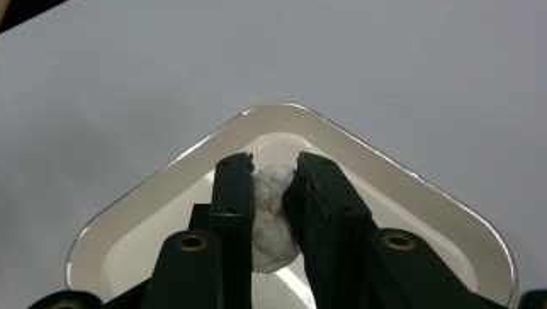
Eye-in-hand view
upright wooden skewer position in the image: Not in view.
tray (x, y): 163,185
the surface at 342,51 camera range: 26.5 cm.
